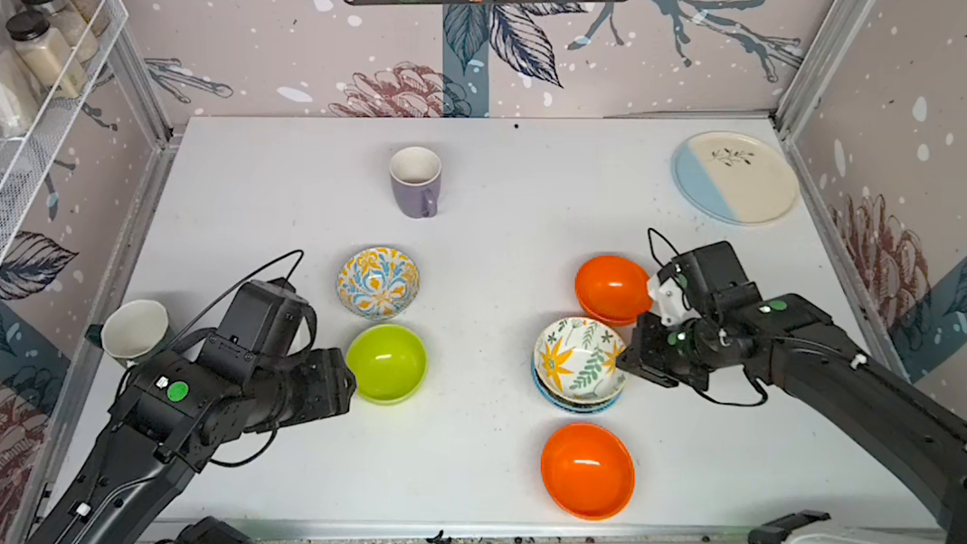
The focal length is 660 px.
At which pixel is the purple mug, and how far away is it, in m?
(415, 171), 1.101 m
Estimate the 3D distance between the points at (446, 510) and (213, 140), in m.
0.769
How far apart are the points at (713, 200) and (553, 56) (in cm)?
37.8
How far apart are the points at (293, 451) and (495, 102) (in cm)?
70.9
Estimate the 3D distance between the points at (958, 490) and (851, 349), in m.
0.137
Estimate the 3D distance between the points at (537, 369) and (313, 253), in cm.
42.3
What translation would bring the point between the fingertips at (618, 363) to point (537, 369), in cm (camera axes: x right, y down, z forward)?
-10.6, 0.5, -1.1
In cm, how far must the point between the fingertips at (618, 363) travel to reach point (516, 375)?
14.9
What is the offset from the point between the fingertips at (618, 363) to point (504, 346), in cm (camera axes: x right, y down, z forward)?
-13.7, 0.4, 10.2
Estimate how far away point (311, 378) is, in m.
0.655
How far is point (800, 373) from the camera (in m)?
0.569
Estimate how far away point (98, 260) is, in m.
1.106
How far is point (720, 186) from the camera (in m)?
1.141
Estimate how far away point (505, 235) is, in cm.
108.6
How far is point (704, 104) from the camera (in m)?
1.274
